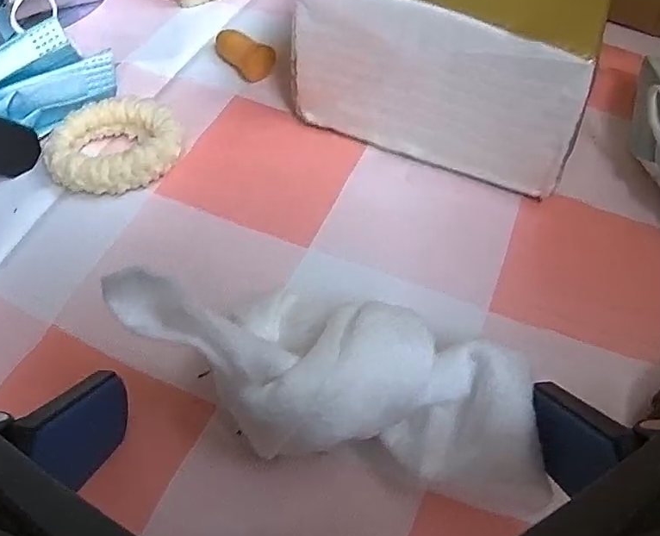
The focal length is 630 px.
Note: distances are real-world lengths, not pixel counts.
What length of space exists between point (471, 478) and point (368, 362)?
0.122 feet

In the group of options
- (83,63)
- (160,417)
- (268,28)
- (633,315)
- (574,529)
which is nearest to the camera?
(574,529)

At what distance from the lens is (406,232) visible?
198mm

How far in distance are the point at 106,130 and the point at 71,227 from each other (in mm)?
40

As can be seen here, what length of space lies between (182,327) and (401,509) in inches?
2.62

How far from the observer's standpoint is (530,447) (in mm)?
127

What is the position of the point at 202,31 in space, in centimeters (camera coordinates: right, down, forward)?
(-5.6, -10.3, 26.5)

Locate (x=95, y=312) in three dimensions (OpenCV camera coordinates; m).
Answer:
(-0.067, 0.013, 0.176)

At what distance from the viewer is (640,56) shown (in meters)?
0.27

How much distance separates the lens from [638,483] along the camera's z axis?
0.07 meters

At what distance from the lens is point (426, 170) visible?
0.705 ft

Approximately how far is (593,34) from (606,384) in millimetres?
101

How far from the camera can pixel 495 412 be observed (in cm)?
12.8

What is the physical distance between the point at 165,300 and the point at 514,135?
11.8cm

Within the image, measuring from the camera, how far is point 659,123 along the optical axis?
0.19m

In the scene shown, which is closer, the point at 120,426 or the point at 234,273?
the point at 120,426

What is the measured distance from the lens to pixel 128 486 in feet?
0.48

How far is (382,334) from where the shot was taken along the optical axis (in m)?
0.13

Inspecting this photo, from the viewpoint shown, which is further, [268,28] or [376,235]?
[268,28]

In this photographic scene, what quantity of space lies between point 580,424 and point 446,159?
0.398 ft

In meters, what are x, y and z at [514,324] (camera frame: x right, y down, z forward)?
(0.053, 0.016, 0.178)

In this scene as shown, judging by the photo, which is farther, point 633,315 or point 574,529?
point 633,315

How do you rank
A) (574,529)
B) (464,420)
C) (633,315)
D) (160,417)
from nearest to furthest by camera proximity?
(574,529) → (464,420) → (160,417) → (633,315)
